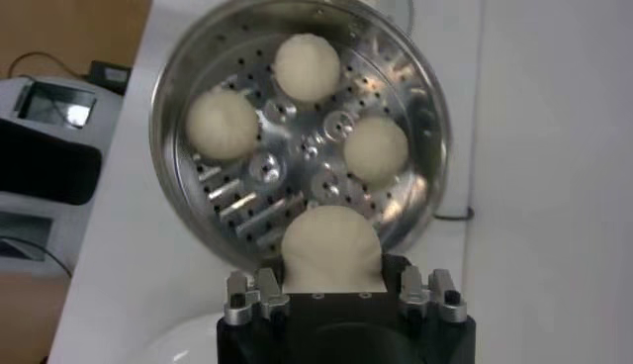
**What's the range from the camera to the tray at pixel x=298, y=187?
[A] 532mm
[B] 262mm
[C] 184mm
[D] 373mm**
D

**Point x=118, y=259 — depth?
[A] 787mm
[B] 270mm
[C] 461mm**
C

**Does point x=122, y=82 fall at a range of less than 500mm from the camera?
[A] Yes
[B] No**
B

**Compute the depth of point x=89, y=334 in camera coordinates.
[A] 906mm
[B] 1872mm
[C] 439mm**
C

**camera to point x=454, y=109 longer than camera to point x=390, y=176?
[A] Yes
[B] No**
A

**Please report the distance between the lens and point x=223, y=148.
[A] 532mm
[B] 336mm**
B

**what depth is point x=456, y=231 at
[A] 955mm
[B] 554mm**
B

